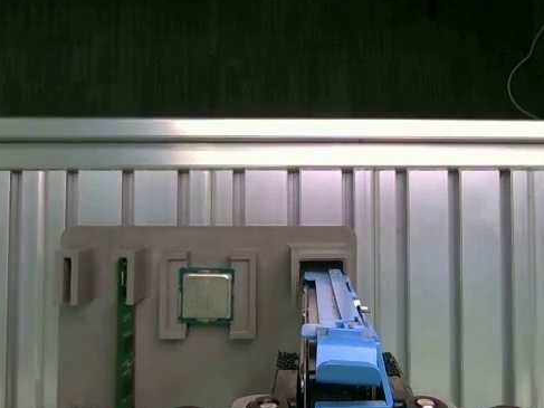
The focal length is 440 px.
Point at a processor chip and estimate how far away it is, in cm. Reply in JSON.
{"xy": [206, 287], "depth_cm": 29.5}
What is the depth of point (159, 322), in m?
0.297
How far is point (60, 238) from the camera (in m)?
0.306
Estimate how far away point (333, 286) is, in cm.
22.5
